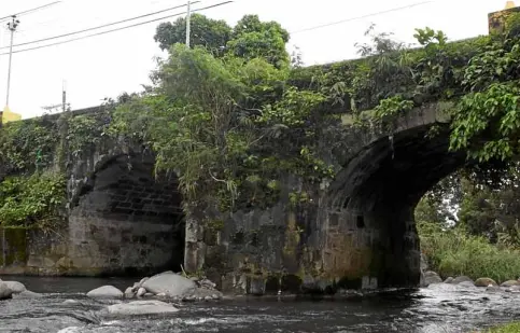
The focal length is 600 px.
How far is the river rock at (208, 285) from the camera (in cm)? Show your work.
Edges: (198, 281), (216, 286)
Physical size ≈ 33.6 cm
Size in pixels = sqrt((216 - 198)^2 + (286 - 281)^2) = 19 px
Depth = focal length * physical size / size in pixels = 600 * 33.6 / 19 = 1061.1 cm
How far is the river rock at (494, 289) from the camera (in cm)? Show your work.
Edges: (485, 288), (502, 290)
Physical size ≈ 39.8 cm
Size in pixels = sqrt((502 - 485)^2 + (290 - 288)^2) = 17 px
Depth = focal length * physical size / size in pixels = 600 * 39.8 / 17 = 1404.7 cm
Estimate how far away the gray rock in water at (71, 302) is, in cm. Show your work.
Edges: (63, 301), (80, 302)
Physical size ≈ 26.6 cm
Size in pixels = sqrt((80 - 63)^2 + (302 - 301)^2) = 17 px
Depth = focal length * physical size / size in pixels = 600 * 26.6 / 17 = 938.8 cm
